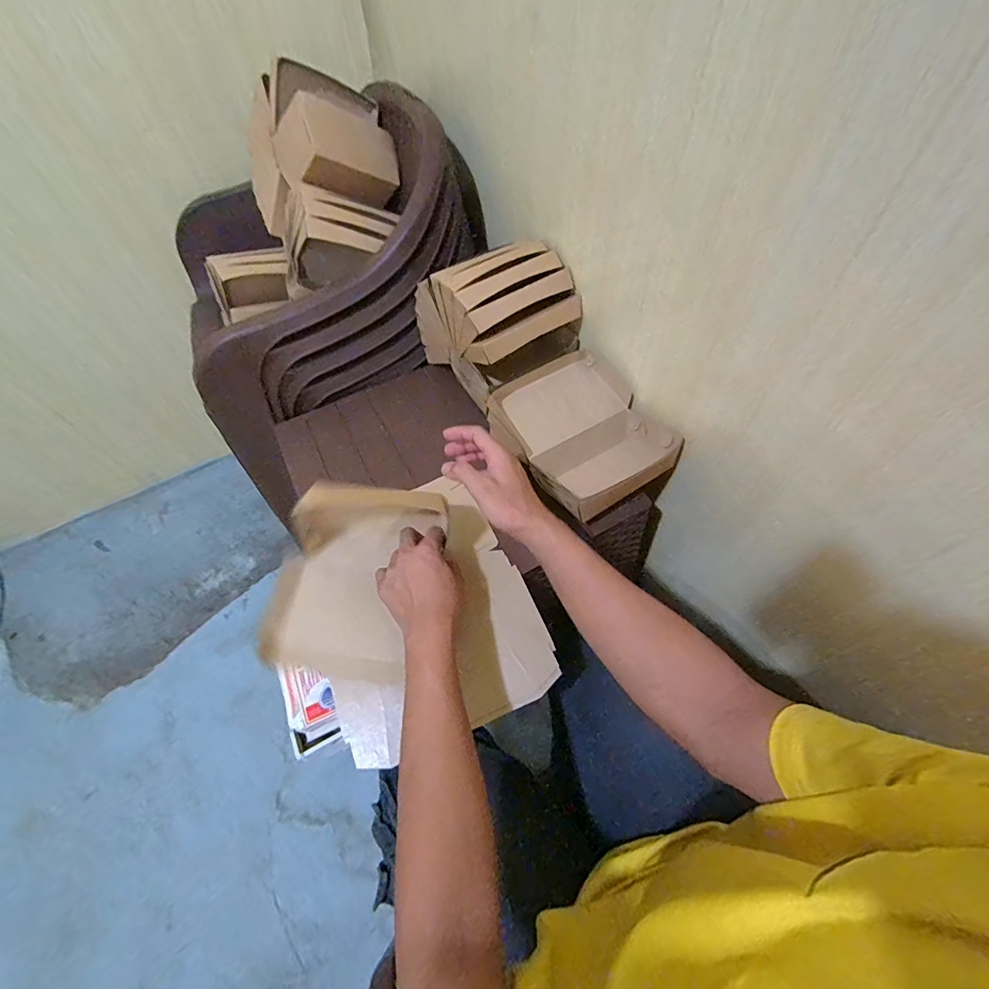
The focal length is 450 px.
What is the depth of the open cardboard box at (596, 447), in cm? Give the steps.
Edges: (531, 370), (639, 490)
Actual size ≈ 23.8 cm
Size in the image = sqrt((639 - 531)^2 + (490 - 370)^2) = 161 px
Distance = focal length * actual size / size in the image = 450 * 23.8 / 161 = 66.5 cm
